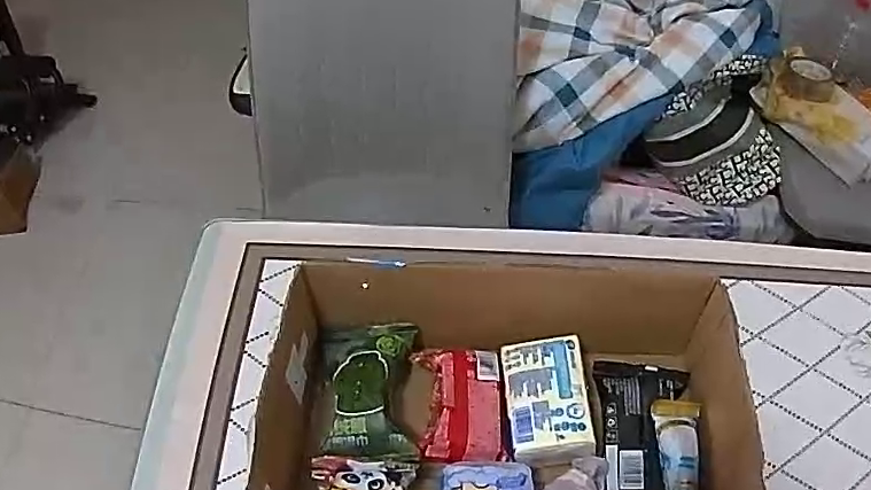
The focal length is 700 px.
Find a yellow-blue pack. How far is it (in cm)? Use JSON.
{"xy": [547, 397], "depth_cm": 53.2}
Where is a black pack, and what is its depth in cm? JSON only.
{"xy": [634, 432], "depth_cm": 54.5}
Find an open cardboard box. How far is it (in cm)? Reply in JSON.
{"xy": [702, 323], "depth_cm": 56.3}
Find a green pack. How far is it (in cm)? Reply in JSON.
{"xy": [364, 386], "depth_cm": 52.9}
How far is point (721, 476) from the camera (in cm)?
50.4
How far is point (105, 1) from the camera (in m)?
2.183
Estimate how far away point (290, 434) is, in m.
0.510
